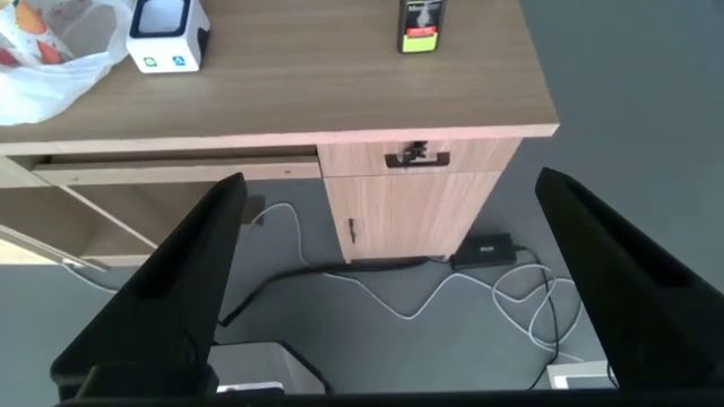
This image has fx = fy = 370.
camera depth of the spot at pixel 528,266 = 1.146 meters
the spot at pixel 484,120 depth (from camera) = 0.504 meters
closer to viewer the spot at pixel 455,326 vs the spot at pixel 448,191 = the spot at pixel 448,191
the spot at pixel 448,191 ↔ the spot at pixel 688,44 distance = 1.555 meters
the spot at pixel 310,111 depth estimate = 0.507 meters
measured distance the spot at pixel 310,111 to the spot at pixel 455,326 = 0.818 meters
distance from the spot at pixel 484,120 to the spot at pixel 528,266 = 0.793 meters
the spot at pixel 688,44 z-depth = 1.514 meters
